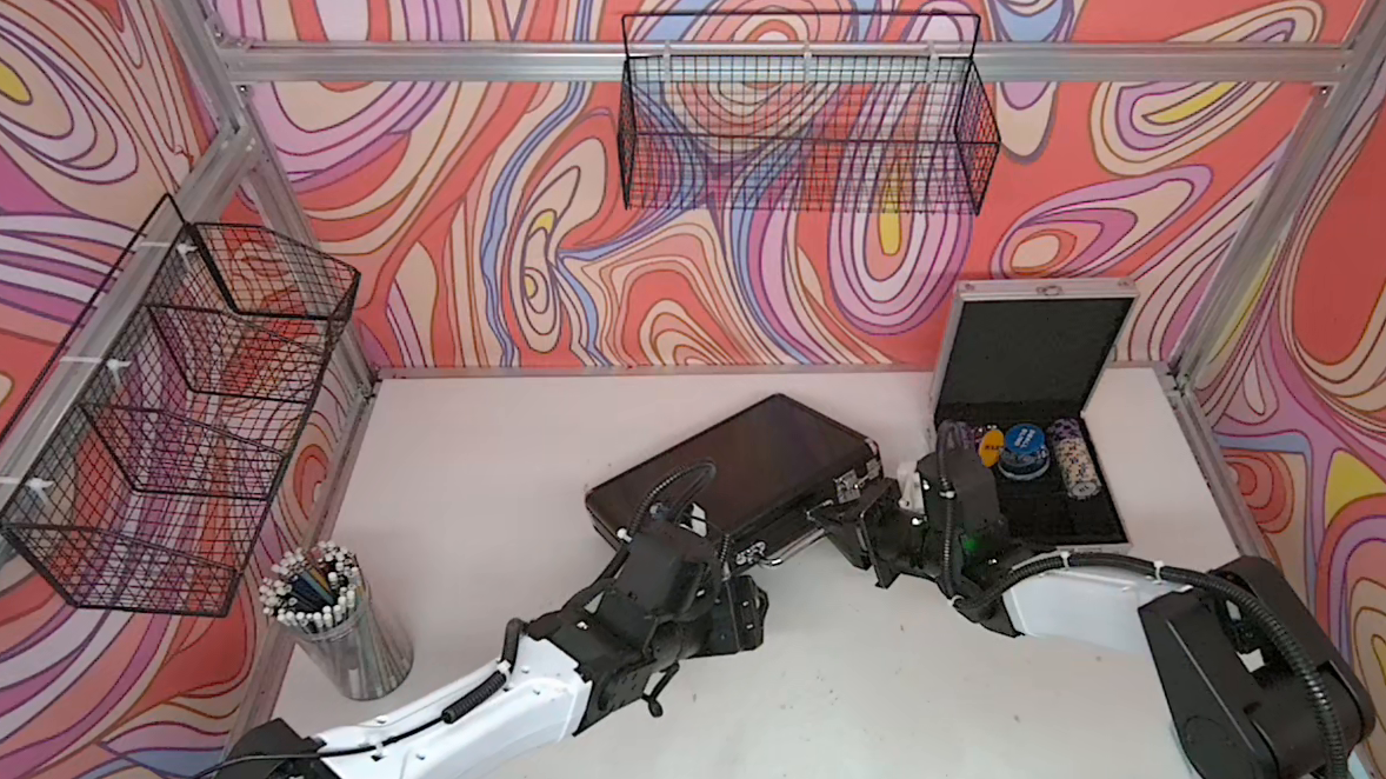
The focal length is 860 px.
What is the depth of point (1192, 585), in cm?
55.3
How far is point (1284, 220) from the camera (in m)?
1.044
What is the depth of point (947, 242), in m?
1.112
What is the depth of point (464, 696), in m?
0.516
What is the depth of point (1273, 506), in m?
1.086
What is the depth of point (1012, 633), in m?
0.719
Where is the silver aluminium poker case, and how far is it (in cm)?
(1026, 363), 105.4 cm
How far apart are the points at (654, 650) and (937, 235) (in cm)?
69.1
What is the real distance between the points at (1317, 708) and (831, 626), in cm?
55.9
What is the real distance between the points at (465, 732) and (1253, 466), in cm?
104.8
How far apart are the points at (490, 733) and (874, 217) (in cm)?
80.9
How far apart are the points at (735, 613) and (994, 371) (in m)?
0.498
